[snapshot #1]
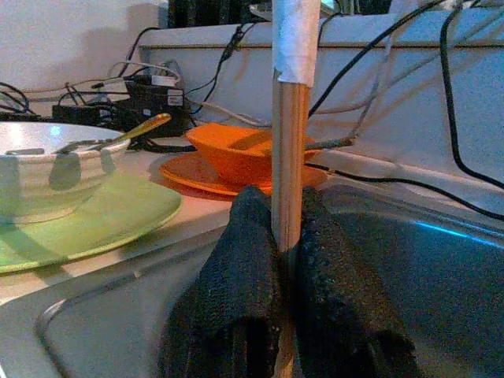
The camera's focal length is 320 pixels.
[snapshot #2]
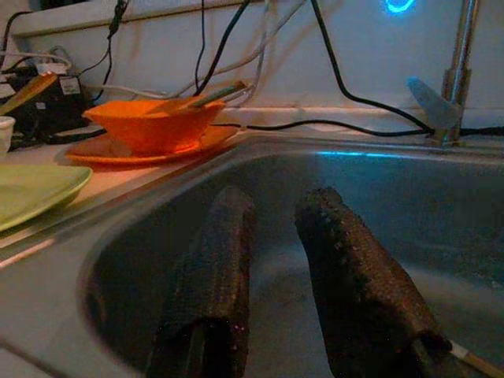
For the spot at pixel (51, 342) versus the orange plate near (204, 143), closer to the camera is the spot at pixel (51, 342).
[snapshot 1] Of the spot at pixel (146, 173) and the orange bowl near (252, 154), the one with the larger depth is the spot at pixel (146, 173).
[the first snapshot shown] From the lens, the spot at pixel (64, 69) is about 0.687 m away.
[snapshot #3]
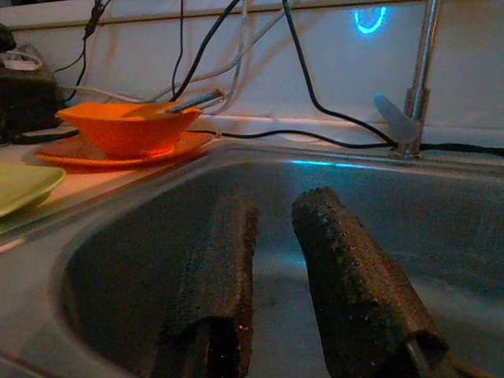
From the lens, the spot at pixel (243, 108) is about 0.525 m away.
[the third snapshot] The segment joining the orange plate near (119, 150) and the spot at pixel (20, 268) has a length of 0.238 m.
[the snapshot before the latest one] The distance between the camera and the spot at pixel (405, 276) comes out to 0.065 m.
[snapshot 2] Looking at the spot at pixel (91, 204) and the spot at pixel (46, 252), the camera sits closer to the spot at pixel (46, 252).
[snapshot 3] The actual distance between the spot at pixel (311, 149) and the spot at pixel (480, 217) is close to 0.217 m.
